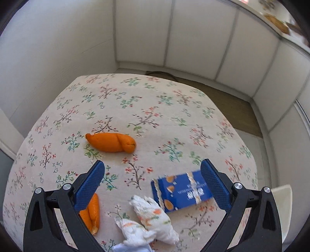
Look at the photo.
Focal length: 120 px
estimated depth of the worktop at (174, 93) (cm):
30
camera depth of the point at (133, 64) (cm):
86
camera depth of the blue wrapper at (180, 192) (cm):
16
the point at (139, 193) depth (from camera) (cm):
17
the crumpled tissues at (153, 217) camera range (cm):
12
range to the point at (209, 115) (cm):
28
